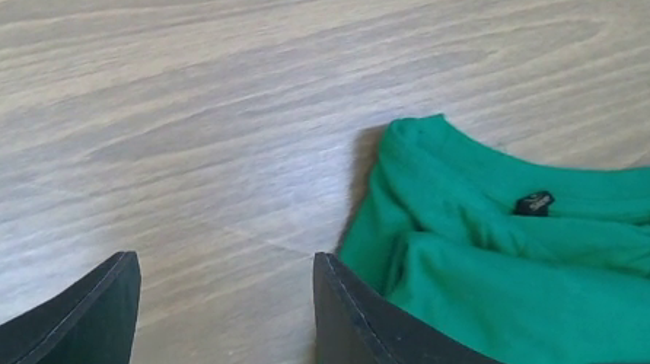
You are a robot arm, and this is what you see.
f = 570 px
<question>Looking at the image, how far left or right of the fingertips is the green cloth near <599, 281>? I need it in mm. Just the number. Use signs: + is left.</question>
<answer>-169</answer>
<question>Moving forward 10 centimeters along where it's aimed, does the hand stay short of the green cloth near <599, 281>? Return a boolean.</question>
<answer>False</answer>
